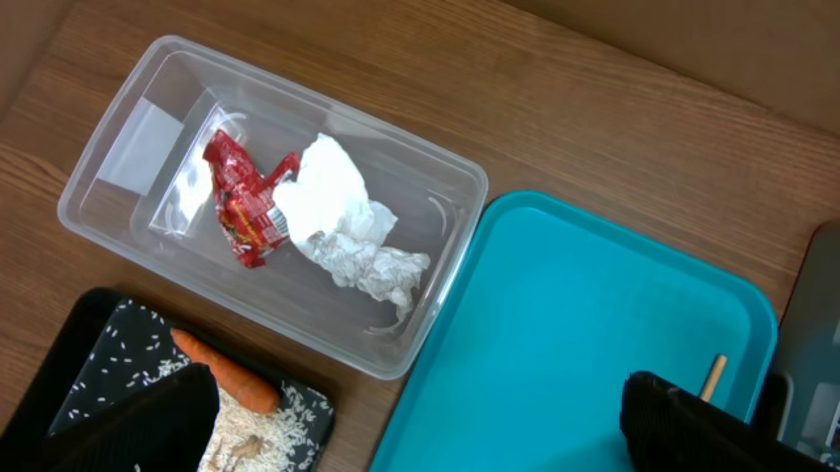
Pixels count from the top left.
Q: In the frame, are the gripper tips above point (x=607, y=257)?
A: nope
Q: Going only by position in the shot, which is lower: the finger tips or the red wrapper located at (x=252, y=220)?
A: the finger tips
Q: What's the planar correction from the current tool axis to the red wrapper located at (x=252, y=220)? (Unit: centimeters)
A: 16.3 centimeters to the left, then 9.3 centimeters down
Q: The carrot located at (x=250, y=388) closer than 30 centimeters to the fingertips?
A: nope
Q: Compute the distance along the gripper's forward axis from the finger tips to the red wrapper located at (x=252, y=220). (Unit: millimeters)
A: 303 millimeters
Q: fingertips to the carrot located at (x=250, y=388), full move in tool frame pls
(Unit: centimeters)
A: 16.1 centimeters to the left, then 23.0 centimeters down, then 22.4 centimeters forward
